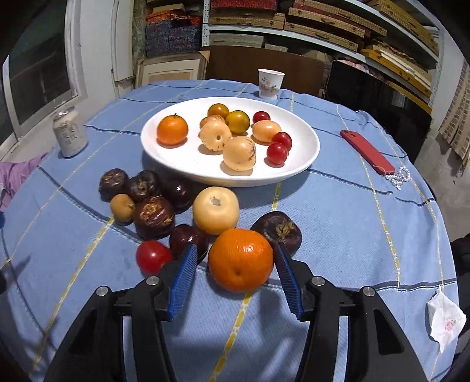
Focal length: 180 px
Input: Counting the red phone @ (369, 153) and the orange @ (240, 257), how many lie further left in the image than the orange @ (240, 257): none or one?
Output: none
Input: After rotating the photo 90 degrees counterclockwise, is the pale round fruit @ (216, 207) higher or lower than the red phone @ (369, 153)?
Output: lower
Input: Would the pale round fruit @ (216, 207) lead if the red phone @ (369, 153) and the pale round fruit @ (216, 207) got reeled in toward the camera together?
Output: yes
